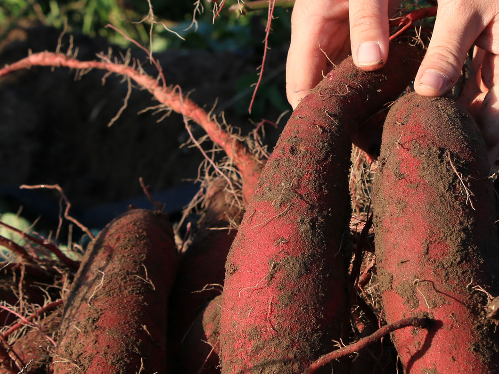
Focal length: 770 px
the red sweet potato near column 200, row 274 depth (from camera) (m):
0.38
